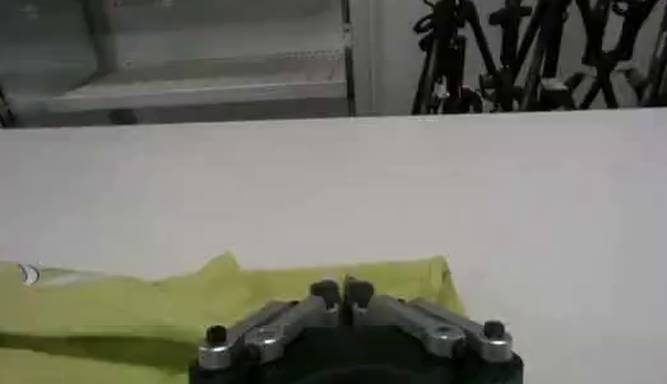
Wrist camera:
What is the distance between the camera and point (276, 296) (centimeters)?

Estimated at 29.7 centimeters.

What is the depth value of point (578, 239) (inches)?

Roughly 12.8 inches from the viewpoint.

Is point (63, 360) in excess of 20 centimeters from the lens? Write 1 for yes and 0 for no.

1

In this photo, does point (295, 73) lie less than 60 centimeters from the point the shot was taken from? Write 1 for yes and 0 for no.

0

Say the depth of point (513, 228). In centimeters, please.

It's roughly 34.5 centimeters from the lens.

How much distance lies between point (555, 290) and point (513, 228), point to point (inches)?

~2.9 inches

